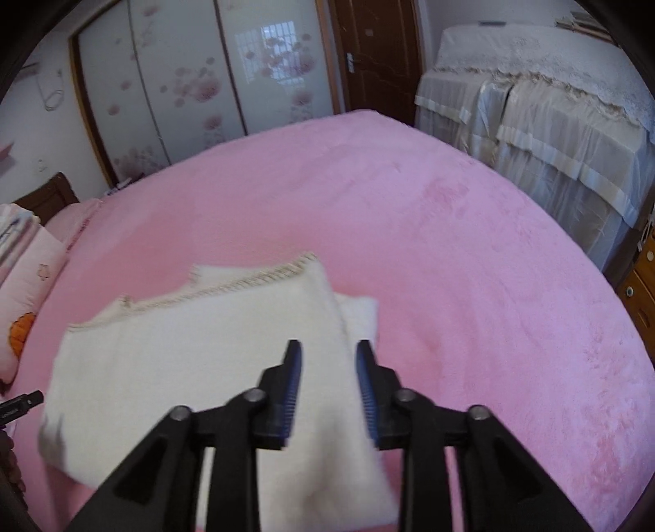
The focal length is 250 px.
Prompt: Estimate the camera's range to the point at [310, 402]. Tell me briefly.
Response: Depth: 19.9 cm.

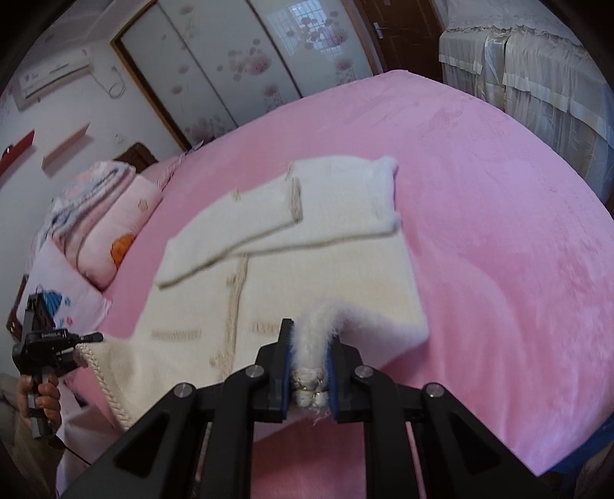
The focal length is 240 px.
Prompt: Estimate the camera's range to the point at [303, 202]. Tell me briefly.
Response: Depth: 43.1 cm.

